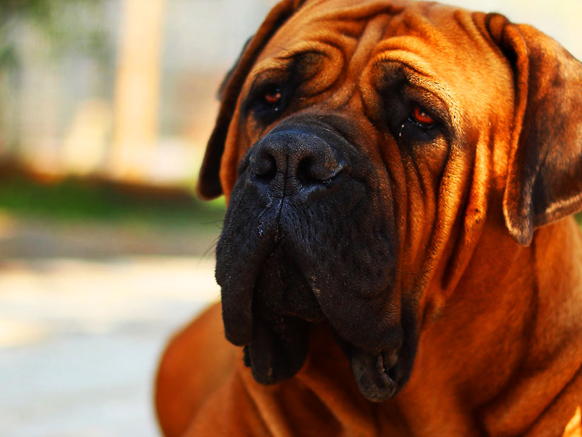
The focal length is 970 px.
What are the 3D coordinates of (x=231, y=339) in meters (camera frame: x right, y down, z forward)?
(-0.12, 0.24, 1.95)

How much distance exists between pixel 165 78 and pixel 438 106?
10.3 m

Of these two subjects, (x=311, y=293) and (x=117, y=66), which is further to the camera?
(x=117, y=66)

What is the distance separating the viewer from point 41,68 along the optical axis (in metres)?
12.3

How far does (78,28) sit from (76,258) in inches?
165

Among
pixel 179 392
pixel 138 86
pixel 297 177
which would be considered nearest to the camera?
pixel 297 177

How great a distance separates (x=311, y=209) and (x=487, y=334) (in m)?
0.52

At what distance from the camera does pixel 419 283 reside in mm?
1923

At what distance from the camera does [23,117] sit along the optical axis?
1243 centimetres

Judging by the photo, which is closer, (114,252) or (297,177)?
(297,177)

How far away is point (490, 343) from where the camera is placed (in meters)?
2.03

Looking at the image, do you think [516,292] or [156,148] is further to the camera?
[156,148]

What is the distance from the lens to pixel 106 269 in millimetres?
7352

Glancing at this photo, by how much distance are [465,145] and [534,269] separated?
321mm

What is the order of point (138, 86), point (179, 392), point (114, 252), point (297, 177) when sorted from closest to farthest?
point (297, 177) → point (179, 392) → point (114, 252) → point (138, 86)

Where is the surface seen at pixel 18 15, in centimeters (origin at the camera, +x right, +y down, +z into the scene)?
(-326, -243, 1153)

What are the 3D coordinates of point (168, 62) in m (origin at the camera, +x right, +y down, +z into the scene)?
(-1.52, -1.93, 11.99)

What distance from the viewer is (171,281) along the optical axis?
675cm

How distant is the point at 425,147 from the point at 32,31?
10.7 meters

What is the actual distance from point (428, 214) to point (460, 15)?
513 millimetres

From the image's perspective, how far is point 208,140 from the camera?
2417 millimetres

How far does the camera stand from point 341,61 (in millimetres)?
2107

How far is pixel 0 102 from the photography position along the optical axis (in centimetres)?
1240
